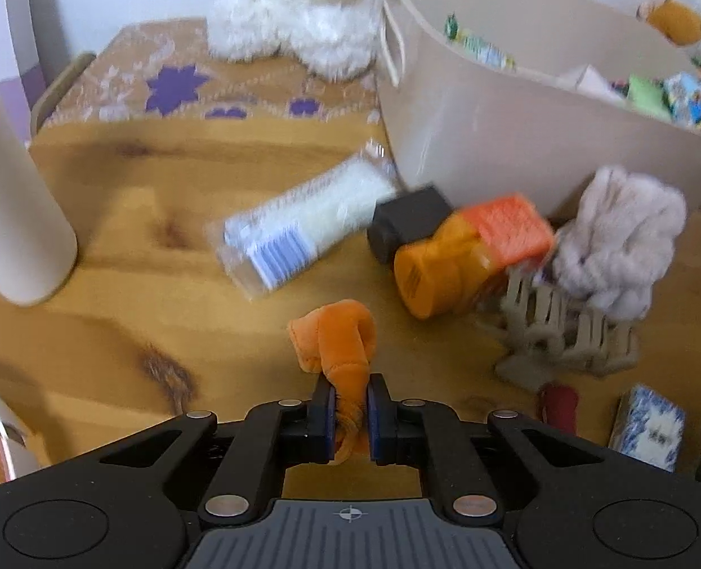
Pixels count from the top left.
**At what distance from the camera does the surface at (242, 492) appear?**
Looking through the camera, the surface at (242, 492) is about 0.064 m away.

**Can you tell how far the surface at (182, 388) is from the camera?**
Looking through the camera, the surface at (182, 388) is about 0.193 m away.

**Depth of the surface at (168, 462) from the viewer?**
The distance between the lens and the surface at (168, 462) is 0.070 m.

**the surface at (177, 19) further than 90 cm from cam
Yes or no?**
No

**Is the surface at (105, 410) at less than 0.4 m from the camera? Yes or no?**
Yes

